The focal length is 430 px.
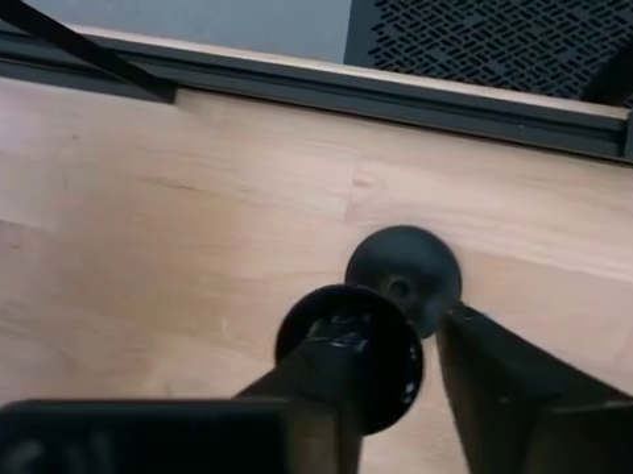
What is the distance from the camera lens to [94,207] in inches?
11.56

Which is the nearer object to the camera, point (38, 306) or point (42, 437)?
point (42, 437)

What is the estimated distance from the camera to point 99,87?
29.4cm

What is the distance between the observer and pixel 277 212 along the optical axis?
0.876 feet

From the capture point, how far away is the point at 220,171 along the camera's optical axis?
0.275m

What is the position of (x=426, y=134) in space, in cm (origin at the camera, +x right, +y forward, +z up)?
(6.6, 24.7, 6.1)

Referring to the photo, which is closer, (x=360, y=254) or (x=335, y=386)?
(x=335, y=386)

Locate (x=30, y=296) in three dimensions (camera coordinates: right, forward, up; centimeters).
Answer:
(-18.9, 30.2, -4.0)

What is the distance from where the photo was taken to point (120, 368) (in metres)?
0.287

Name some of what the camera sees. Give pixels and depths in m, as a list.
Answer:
- black frame rail (464,98): 0.233 m

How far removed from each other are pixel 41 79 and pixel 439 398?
1.084 ft

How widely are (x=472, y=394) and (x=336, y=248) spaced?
18.4 centimetres

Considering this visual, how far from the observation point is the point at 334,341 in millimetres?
78

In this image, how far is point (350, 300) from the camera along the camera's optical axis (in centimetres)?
9.9

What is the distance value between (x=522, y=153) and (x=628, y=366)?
5.33 inches

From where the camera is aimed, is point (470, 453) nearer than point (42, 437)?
No

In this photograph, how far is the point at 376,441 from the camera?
0.252 meters

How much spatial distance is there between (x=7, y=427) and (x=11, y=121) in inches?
13.26
